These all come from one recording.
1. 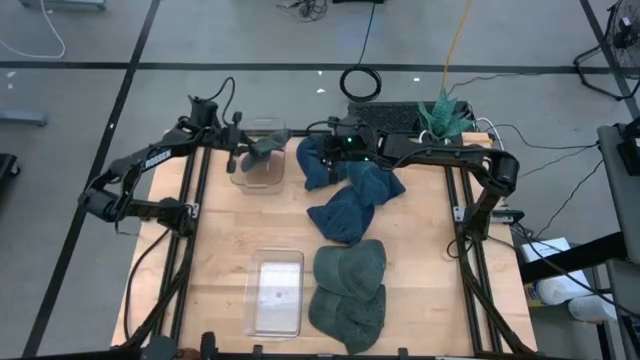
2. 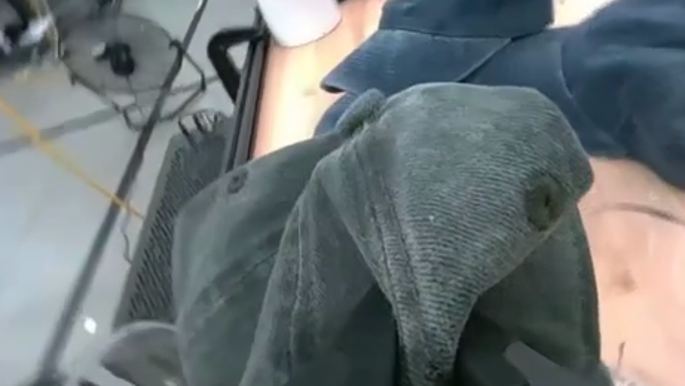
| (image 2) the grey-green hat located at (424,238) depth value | 3 in |
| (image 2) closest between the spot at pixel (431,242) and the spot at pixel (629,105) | the spot at pixel (431,242) |
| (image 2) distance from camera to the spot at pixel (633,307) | 10 in |
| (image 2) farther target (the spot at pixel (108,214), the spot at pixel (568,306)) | the spot at pixel (108,214) |
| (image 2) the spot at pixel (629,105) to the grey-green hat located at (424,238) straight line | 11 in |
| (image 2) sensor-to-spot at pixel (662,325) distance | 9 in |
